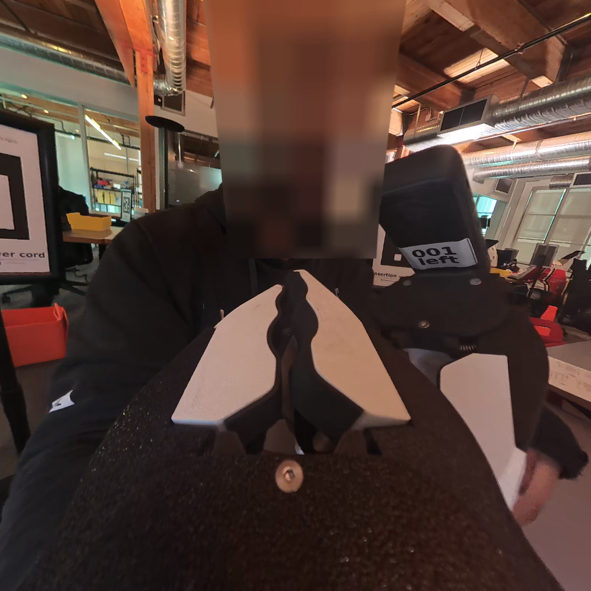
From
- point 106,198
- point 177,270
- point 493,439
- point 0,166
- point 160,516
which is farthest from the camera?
point 106,198

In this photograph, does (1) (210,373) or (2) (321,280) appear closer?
(1) (210,373)

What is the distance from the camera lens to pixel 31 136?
45.5 cm

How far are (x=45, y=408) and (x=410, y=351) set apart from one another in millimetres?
1714

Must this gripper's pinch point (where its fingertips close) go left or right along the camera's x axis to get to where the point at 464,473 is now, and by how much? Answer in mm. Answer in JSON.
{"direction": "right", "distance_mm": 39}

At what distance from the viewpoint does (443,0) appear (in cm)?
218.0

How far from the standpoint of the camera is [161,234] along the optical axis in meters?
0.32

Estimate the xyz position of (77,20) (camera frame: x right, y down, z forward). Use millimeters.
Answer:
(-3058, -3861, 3481)

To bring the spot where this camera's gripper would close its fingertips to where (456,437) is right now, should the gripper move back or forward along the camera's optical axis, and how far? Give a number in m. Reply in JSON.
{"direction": "back", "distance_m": 0.085}

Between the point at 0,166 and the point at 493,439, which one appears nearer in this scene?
the point at 493,439

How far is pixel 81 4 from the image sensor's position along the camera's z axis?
3028 mm

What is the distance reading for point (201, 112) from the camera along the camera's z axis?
4.44 meters

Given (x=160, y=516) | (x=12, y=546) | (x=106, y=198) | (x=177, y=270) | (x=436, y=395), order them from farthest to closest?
(x=106, y=198) > (x=177, y=270) > (x=12, y=546) > (x=436, y=395) > (x=160, y=516)

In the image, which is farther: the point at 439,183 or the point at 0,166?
the point at 0,166

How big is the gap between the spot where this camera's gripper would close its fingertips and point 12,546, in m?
0.27

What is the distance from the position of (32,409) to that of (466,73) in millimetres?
4871

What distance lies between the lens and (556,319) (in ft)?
9.12

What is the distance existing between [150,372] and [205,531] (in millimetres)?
264

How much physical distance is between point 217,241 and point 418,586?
1.175 feet

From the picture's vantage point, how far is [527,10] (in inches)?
98.83

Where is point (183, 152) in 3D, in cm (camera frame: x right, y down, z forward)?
(-217.3, -277.9, 482.9)

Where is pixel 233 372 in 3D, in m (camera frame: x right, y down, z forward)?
(-0.019, 0.024, 0.077)

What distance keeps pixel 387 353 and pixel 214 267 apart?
0.30m

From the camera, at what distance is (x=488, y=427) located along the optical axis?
10.0cm

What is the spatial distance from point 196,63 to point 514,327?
18.579 ft

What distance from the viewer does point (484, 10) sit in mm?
2344

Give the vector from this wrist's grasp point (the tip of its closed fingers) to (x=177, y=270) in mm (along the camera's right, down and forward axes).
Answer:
(-146, -25, 167)
